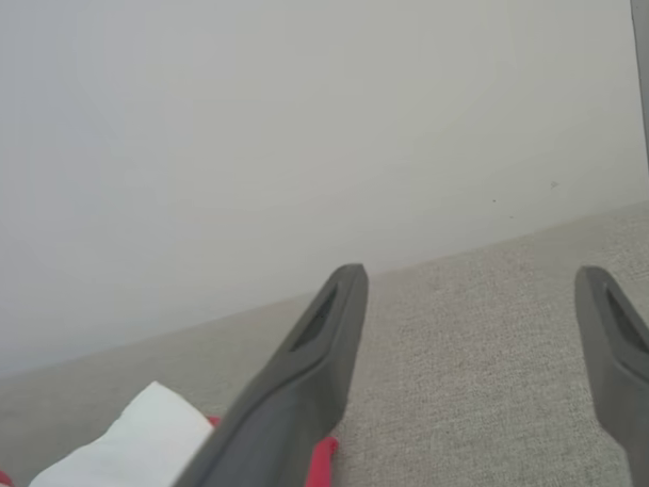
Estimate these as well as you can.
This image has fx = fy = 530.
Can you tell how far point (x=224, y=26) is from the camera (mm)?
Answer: I'd say 484 mm.
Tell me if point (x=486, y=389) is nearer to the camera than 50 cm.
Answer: yes
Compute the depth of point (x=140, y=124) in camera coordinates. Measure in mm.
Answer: About 543 mm from the camera.
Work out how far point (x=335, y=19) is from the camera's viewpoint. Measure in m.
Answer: It's about 0.464 m away.
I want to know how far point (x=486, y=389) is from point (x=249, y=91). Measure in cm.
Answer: Just about 36.8 cm.
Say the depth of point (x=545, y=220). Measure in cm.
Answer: 51.8 cm.
